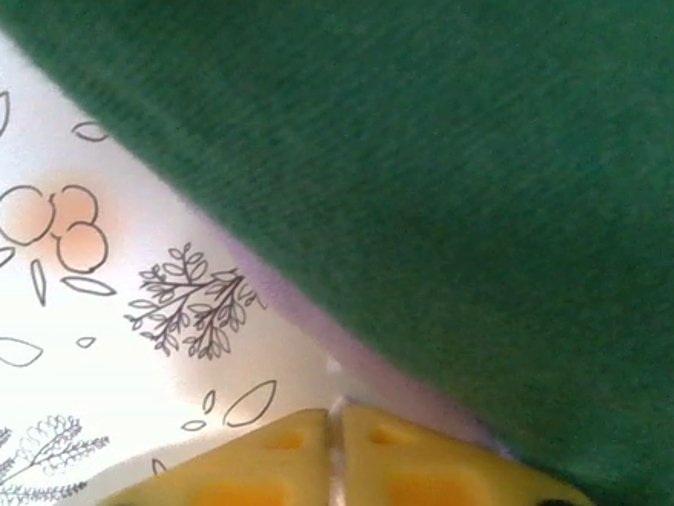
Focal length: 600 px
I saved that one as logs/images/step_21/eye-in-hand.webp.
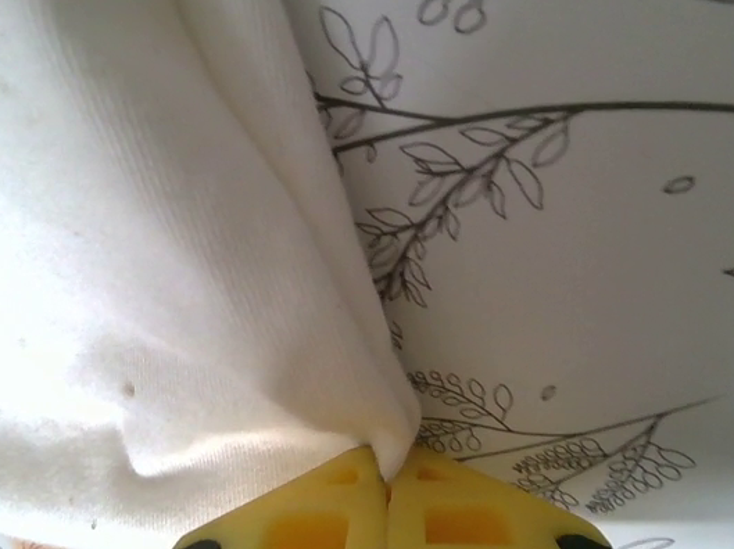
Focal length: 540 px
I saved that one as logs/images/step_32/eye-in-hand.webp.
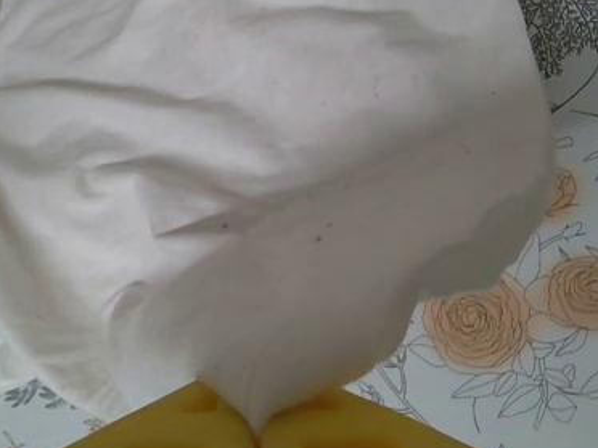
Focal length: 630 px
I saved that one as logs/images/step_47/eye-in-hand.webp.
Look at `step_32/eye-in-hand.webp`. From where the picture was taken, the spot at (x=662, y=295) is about 0.065 m away.
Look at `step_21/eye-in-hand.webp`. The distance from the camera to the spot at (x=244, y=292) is 0.090 m.
